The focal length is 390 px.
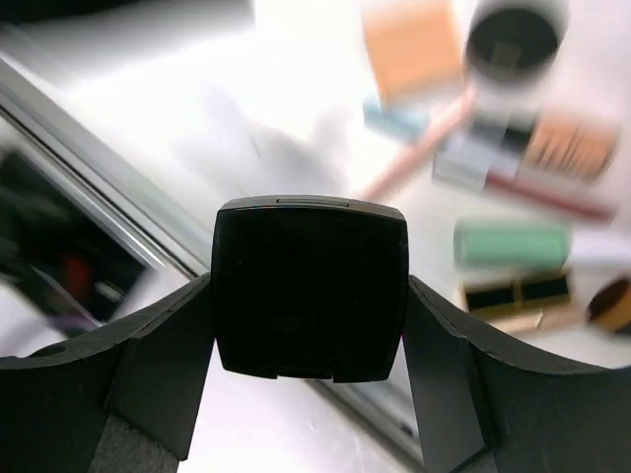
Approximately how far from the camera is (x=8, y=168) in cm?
37.3

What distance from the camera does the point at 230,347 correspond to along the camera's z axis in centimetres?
12.7

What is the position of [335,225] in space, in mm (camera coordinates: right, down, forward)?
(3, -3, 118)

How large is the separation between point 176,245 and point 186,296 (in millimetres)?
259

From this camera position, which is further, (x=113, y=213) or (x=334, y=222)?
(x=113, y=213)

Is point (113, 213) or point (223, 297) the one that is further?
point (113, 213)

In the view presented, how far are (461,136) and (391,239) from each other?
0.206 metres

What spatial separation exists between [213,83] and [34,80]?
0.637 ft

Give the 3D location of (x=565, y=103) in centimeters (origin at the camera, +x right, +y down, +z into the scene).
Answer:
(18.7, -10.1, 29.7)

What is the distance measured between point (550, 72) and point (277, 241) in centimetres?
29.2

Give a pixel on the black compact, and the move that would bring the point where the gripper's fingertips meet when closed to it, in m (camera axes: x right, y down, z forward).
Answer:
(311,281), offset (0.002, -0.004, -0.028)

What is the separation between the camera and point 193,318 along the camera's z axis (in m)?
0.118

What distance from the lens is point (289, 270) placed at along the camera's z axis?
0.121m

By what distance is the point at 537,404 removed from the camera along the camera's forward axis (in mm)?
52

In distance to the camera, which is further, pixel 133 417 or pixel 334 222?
pixel 334 222

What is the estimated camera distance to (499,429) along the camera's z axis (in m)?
0.063

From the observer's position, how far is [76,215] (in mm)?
359

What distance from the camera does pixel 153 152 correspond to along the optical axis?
358 millimetres
